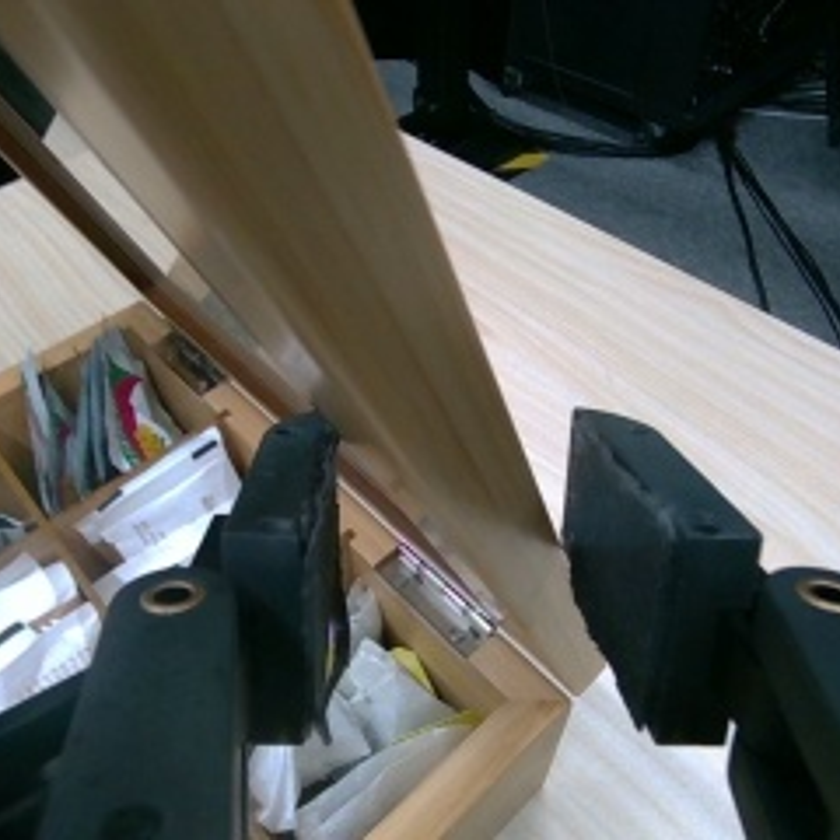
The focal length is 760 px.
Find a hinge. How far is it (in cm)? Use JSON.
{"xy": [456, 617], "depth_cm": 21.7}
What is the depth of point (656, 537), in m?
0.073
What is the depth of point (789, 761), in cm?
6.5
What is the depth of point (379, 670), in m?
0.228
